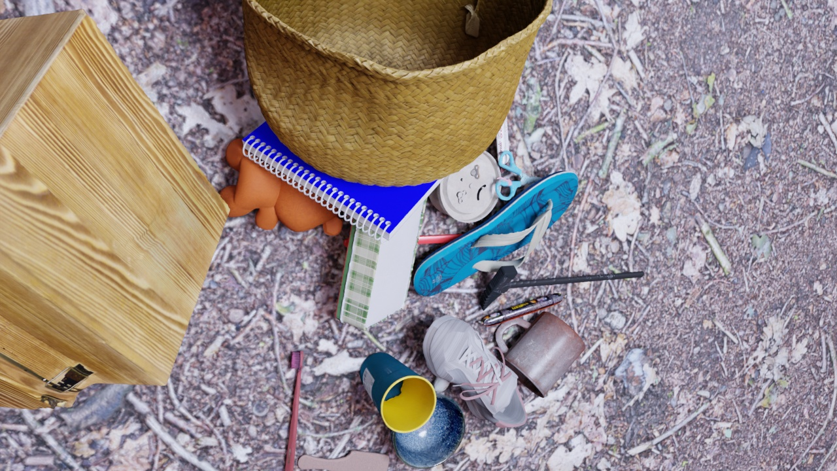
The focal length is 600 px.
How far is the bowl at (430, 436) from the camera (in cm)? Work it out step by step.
Endpoints: (399, 458), (460, 408)
Physical size ≈ 11.8 cm
Apparent size = √((460 - 399)² + (458 - 408)²) = 79 px
Depth = focal length × physical size / apparent size = 600 × 11.8 / 79 = 89.6 cm
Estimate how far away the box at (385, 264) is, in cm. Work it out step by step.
Endpoints: (425, 200), (341, 322)
Physical size ≈ 19.3 cm
Apparent size = √((425 - 341)² + (322 - 200)²) = 148 px
Depth = focal length × physical size / apparent size = 600 × 19.3 / 148 = 78.2 cm
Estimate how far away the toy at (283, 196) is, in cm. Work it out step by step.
Endpoints: (227, 146), (338, 234)
Physical size ≈ 17.6 cm
Apparent size = √((338 - 227)² + (234 - 146)²) = 142 px
Depth = focal length × physical size / apparent size = 600 × 17.6 / 142 = 74.4 cm
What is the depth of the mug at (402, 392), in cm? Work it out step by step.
Endpoints: (375, 352), (418, 429)
Physical size ≈ 12.1 cm
Apparent size = √((418 - 375)² + (429 - 352)²) = 88 px
Depth = focal length × physical size / apparent size = 600 × 12.1 / 88 = 82.5 cm
